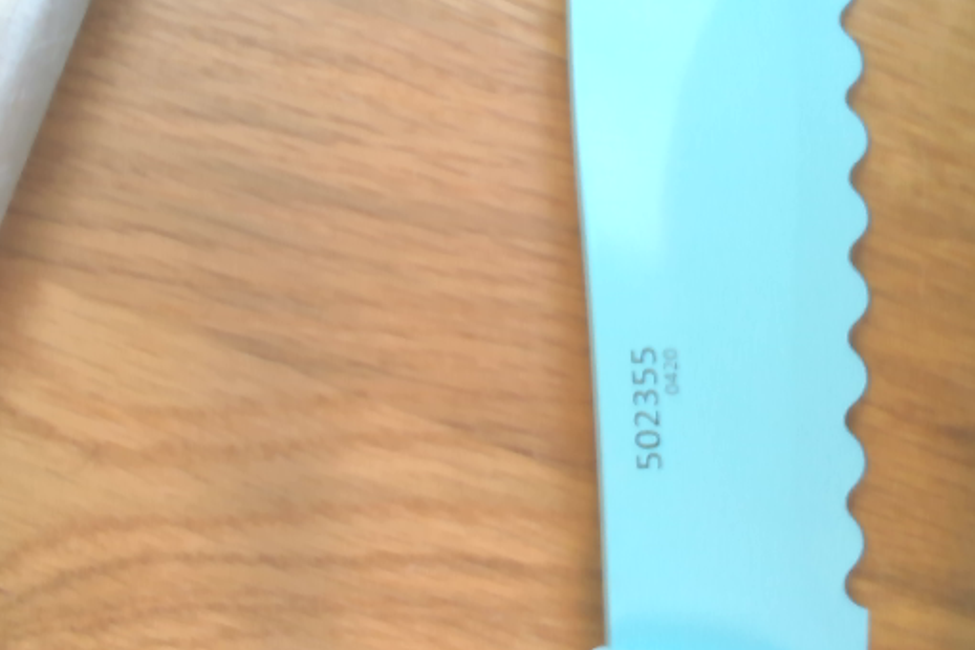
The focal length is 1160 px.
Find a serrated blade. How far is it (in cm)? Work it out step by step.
Pixel: (714, 58)
Edge pixels: (590, 288), (861, 280)
Size in the image = sqrt((861 - 590)^2 + (288 - 280)^2) = 271 px
True size ≈ 3.5 cm
Depth = focal length * true size / size in the image = 1160 * 3.5 / 271 = 15.0 cm
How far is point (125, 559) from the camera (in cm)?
14.1
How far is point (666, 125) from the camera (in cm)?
14.4
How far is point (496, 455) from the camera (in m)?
0.145
